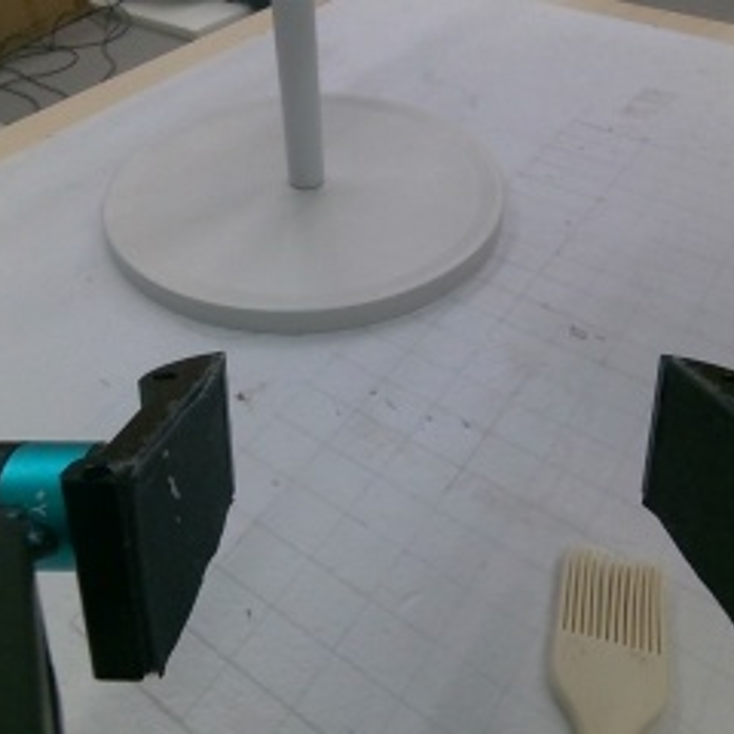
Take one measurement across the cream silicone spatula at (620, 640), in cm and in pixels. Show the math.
True span ≈ 3.2 cm
Edge pixels: (555, 640), (665, 640)
Span in pixels = 665 - 555 = 110 px
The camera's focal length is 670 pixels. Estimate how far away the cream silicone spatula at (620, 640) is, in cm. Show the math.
Depth = focal length · true span / span in pixels = 670 · 3.2 / 110 = 19.5 cm
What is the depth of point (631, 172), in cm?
38.2
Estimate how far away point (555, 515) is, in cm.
22.7
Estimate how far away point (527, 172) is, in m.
0.38
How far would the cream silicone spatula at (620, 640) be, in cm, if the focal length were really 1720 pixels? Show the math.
Depth = focal length · true span / span in pixels = 1720 · 3.2 / 110 = 50.0 cm
